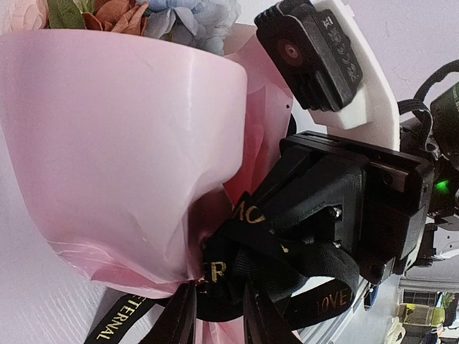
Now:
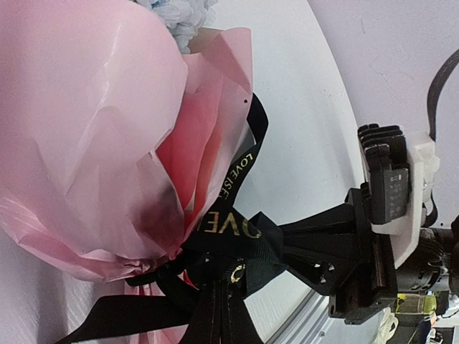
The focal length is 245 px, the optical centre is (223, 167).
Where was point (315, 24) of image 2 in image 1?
hidden
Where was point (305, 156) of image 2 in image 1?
hidden
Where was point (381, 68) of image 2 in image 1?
[405, 73]
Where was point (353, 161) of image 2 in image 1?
hidden
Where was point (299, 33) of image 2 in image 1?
hidden
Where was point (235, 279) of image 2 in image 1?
moved
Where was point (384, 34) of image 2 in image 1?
[410, 39]
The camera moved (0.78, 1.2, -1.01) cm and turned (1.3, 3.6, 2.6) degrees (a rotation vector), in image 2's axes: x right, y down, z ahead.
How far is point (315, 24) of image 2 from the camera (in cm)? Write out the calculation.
In image 1: hidden, so can't triangulate
Depth by eye ≈ 53.8 cm
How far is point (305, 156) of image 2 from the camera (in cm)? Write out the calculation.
In image 1: hidden, so can't triangulate
Depth by eye ≈ 37.1 cm
